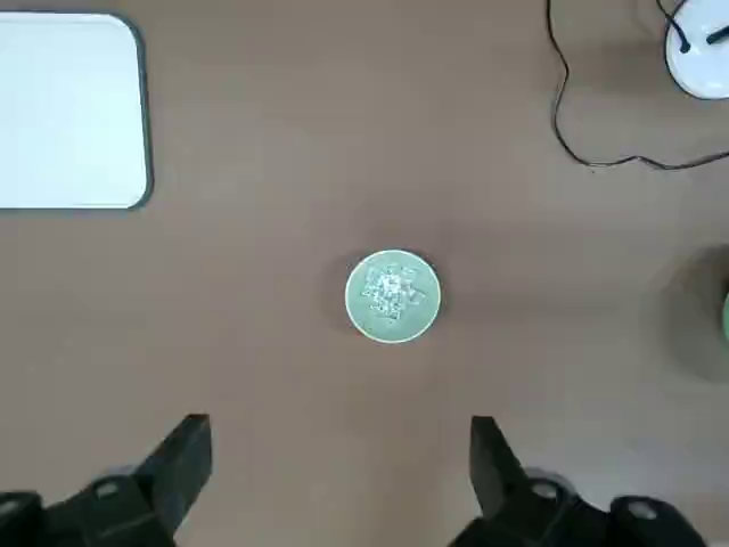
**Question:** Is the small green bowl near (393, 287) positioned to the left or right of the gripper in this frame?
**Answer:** right

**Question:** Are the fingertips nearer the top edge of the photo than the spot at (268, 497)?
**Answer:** yes

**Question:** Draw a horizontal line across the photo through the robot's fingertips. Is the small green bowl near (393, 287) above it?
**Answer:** yes

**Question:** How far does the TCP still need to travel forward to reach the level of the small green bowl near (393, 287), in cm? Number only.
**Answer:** 42.0

